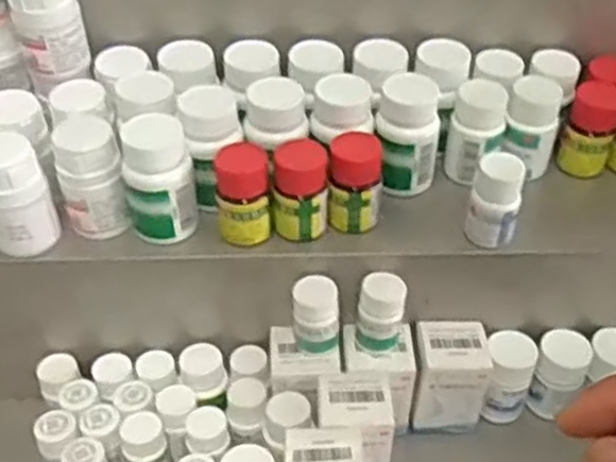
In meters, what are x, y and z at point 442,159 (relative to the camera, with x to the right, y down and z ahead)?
(0.086, -0.046, 0.511)

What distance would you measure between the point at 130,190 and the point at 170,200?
1.00 inches

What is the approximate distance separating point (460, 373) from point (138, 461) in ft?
0.641

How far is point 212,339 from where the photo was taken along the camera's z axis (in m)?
0.507

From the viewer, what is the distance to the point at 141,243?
1.552 ft

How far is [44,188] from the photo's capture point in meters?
0.439

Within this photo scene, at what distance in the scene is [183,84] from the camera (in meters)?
0.481

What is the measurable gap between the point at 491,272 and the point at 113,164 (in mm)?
249

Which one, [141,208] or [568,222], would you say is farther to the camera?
[568,222]

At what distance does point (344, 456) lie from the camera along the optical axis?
1.369 ft

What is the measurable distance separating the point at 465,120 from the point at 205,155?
6.15 inches

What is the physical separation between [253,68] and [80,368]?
8.43 inches

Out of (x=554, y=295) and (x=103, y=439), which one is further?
(x=554, y=295)

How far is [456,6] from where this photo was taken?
0.505m

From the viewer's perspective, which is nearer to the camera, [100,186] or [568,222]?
[100,186]

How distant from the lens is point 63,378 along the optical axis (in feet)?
1.613

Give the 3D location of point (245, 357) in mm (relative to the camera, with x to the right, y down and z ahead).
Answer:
(-39, 79, 499)

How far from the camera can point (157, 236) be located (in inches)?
18.07

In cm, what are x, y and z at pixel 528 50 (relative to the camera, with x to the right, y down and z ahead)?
(14.3, -11.7, 51.7)

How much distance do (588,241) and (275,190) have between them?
213mm

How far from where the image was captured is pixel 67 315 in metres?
0.498
